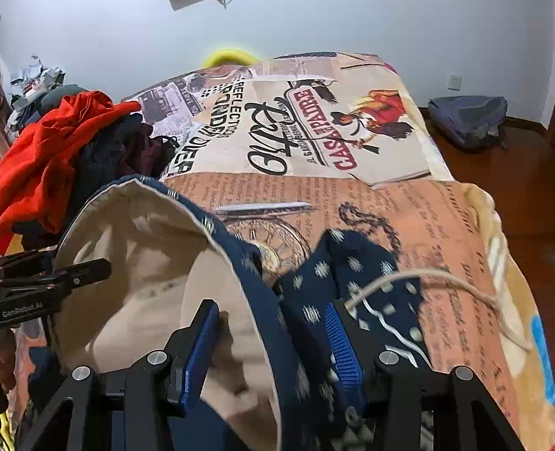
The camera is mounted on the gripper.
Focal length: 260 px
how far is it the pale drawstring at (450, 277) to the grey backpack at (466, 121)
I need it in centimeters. 122 cm
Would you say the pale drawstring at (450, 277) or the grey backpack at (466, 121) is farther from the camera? the grey backpack
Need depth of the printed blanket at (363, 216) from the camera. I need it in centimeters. 30 cm
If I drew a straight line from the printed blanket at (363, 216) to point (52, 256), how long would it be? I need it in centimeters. 34 cm
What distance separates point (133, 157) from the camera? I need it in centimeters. 36 cm
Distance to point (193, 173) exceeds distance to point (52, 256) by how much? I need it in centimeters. 18 cm
